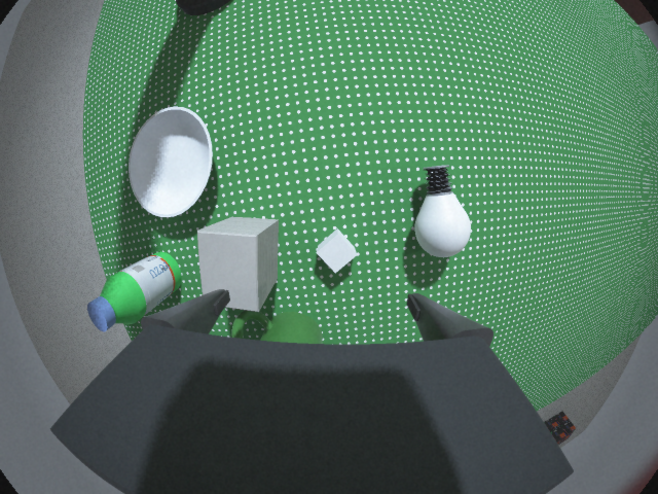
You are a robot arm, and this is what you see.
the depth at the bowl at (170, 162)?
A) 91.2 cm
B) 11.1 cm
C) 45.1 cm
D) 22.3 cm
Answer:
D
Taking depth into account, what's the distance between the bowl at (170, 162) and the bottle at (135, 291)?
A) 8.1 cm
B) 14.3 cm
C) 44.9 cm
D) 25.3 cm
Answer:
B
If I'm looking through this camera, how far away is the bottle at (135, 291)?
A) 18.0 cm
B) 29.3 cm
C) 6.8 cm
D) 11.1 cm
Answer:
A
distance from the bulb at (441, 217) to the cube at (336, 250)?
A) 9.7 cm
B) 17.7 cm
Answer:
A
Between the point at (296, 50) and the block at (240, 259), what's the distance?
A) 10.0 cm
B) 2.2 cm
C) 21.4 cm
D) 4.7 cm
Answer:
C
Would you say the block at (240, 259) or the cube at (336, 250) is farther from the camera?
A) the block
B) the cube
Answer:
B
